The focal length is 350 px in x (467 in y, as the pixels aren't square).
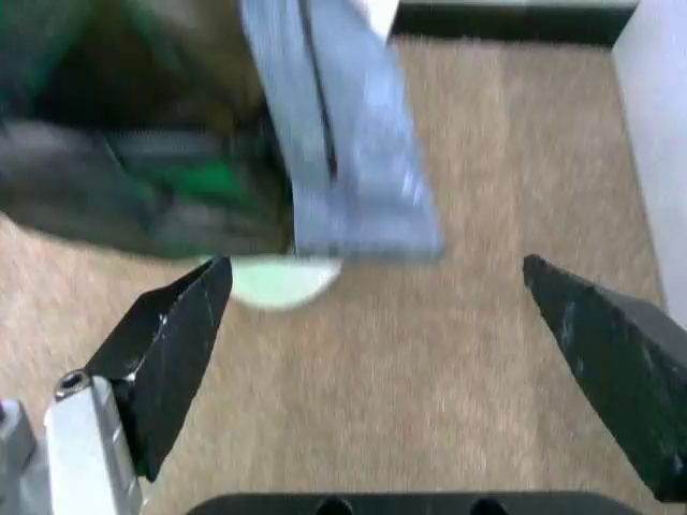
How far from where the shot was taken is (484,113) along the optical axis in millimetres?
509

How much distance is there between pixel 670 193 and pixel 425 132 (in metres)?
0.287

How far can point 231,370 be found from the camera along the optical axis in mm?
407

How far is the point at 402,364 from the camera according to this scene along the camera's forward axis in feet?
1.315

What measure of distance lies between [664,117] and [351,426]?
44.8 centimetres

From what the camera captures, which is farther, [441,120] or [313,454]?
[441,120]

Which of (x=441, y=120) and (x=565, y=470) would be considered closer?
(x=565, y=470)

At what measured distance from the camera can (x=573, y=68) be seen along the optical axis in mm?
522

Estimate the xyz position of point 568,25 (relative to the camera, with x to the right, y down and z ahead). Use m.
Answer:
(0.319, -0.247, 0.486)

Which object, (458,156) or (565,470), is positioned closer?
(565,470)

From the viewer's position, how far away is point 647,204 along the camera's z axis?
430mm

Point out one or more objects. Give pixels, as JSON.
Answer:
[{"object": "bag", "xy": [344, 138]}]

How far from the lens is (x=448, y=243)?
0.450 m

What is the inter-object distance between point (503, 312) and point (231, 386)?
0.327 meters

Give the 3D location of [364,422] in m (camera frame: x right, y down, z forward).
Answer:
(0.026, 0.132, 0.382)

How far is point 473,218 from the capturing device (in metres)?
0.460

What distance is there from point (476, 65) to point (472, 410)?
0.381m

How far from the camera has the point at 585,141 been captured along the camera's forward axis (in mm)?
485
